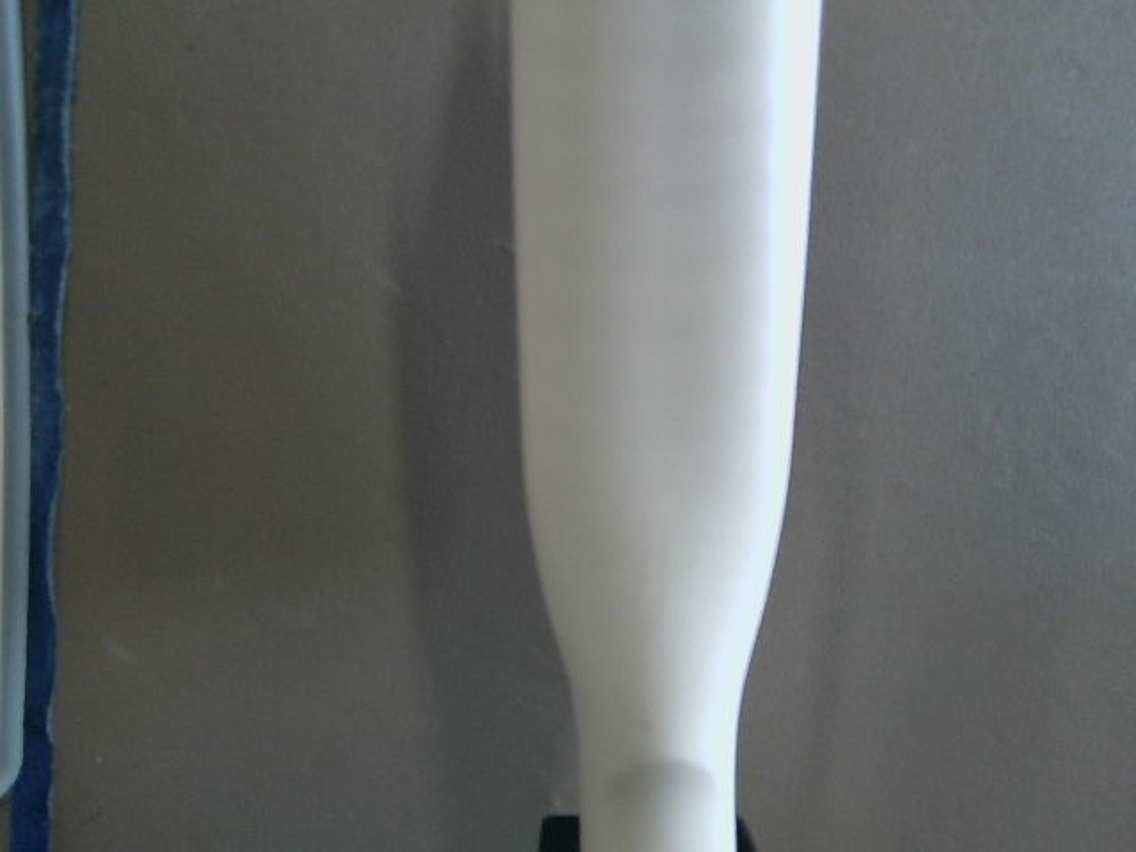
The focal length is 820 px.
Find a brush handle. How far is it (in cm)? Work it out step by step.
Position in the image: (664, 110)
Endpoints: (522, 425), (790, 425)
Size in the image = 790 - 522 = 268 px
Real size ≈ 4.1 cm
Distance from the camera = focal length × real size / size in the image = 820 × 4.1 / 268 = 12.5 cm
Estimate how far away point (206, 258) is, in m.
0.190
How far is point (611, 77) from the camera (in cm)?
11.7
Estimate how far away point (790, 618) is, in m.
0.201
